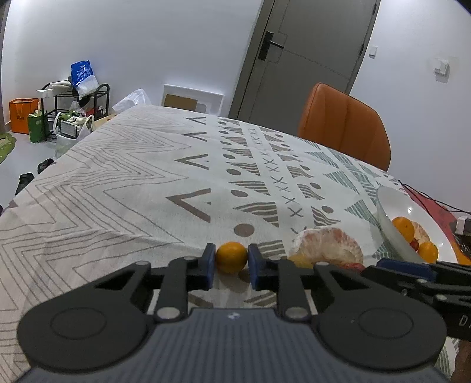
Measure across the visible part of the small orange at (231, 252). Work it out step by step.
Real size ≈ 2.1 cm
Opposite edges: (231, 241), (231, 273)
Size in pixels = 273 - 241 = 32 px
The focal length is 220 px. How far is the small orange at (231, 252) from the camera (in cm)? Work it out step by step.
Distance from the camera = focal length · real size / size in pixels = 220 · 2.1 / 32 = 14.4 cm
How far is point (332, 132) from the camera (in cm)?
70.3
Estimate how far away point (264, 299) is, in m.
0.149
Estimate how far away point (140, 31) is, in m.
1.148
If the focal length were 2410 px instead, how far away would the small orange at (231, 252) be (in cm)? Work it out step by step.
Distance from the camera = focal length · real size / size in pixels = 2410 · 2.1 / 32 = 158.2 cm
